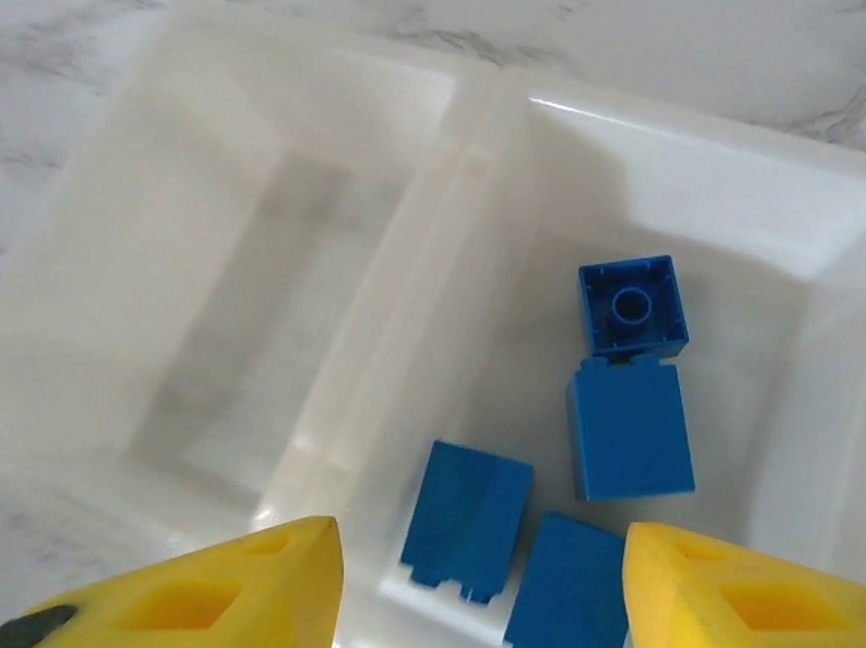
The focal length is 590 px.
Q: After swapping the positions of the blue brick at (625, 408) and the blue lego at (466, 524) in an editor, which side of the blue lego at (466, 524) is the blue brick at (625, 408) on, left or right?
A: Left.
Q: Taking the blue brick at (625, 408) as zero, is the gripper's sideways error toward the camera's right or left?
A: Left.
